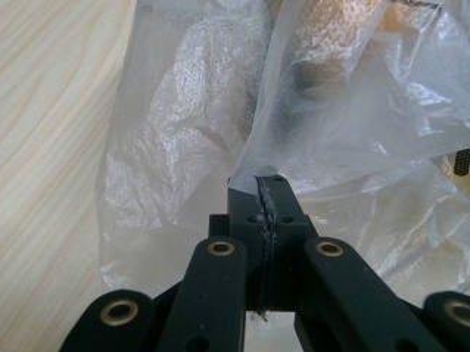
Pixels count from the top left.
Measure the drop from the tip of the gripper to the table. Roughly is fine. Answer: The tips are 92 mm up.
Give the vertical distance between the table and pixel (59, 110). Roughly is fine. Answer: Its height is 0 mm.
